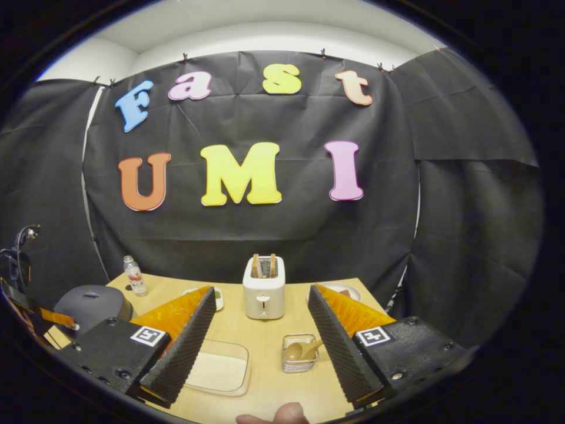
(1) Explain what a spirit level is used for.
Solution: A spirit level is used to check whether a surface is perfectly horizontal or vertical.
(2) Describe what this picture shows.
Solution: Two gripper fingers reach over a light wooden table holding a toaster, a tray, a small basket and a bottle, with colorful letters spelling "Fast UMI" on a black curtain behind.
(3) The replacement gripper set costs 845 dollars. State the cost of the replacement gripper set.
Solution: The replacement gripper set costs 845 dollars.
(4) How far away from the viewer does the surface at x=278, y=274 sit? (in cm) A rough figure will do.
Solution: Close to 55 centimetres.
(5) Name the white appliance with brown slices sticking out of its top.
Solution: It is a toaster with slices of bread in it.
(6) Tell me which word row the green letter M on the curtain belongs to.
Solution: The M is yellow, not green; it's in the lower row.
